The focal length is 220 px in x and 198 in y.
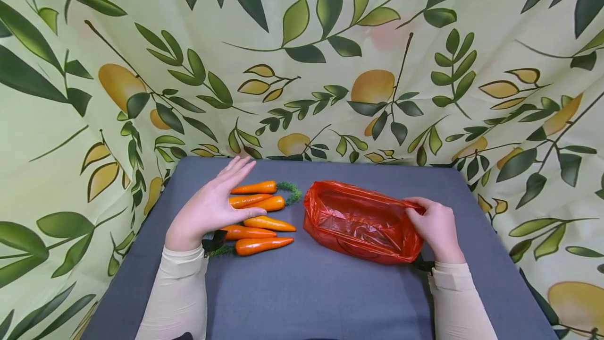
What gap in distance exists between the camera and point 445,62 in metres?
0.49

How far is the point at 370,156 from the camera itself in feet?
2.57

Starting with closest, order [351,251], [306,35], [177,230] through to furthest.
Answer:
[177,230] < [306,35] < [351,251]

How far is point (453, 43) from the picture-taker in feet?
1.49

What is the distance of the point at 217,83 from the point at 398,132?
533mm

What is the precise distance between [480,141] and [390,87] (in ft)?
1.35

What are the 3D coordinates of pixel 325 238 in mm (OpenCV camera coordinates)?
(64, 195, 567)

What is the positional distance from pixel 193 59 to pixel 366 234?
2.080 ft

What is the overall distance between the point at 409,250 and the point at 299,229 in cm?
27.8

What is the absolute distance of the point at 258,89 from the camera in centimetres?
52.7

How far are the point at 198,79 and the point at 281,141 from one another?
301mm

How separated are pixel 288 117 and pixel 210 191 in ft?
1.07

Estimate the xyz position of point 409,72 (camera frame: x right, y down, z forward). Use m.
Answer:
(0.248, -0.249, 0.498)

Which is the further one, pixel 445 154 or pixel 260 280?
pixel 445 154

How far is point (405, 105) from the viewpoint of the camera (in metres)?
0.59

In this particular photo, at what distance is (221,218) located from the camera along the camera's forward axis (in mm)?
391

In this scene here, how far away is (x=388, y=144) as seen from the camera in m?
0.72

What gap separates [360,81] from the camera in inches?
20.51

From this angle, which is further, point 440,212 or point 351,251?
point 351,251

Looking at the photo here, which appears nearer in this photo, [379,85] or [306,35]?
[306,35]

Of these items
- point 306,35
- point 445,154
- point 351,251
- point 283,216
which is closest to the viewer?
point 306,35

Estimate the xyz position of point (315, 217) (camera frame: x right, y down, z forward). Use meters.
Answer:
(0.037, 0.130, 0.544)

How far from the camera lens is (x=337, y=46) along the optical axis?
446mm
